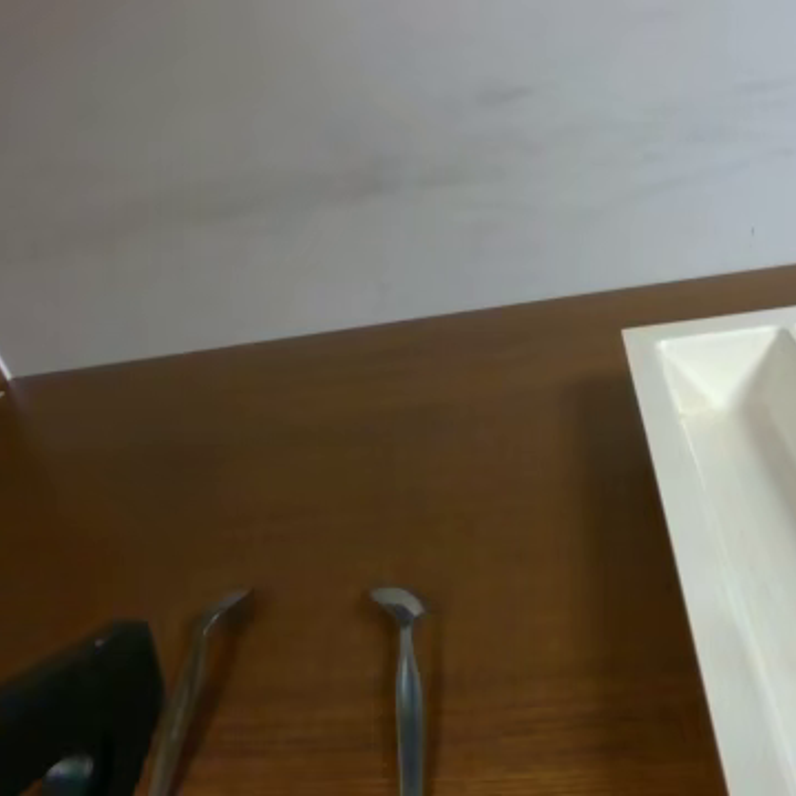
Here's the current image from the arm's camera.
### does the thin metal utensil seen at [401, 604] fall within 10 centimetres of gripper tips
No.

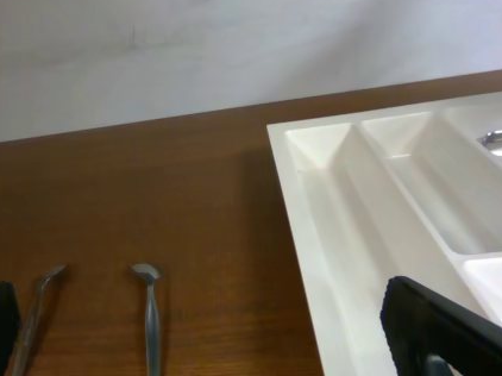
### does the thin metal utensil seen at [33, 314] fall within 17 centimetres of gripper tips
No.

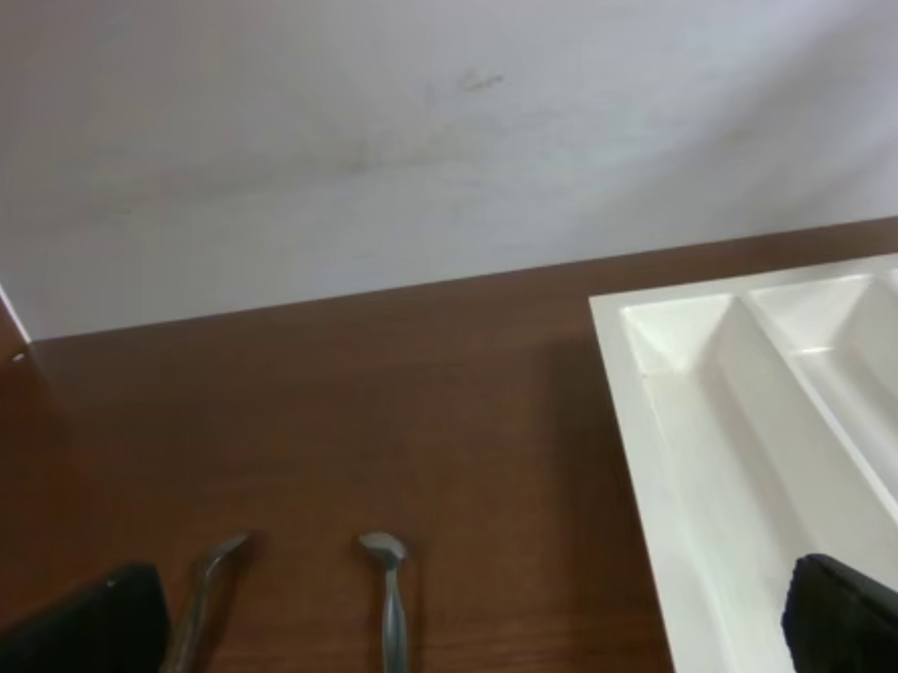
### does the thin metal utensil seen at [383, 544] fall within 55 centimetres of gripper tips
Yes.

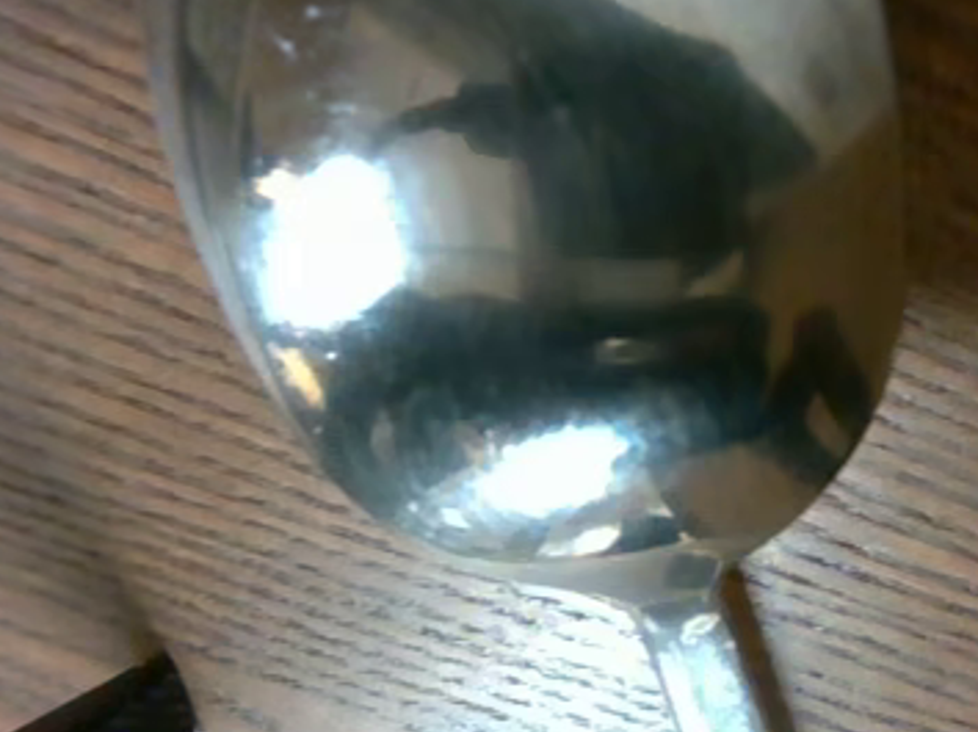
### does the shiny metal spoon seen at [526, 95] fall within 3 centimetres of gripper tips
No.

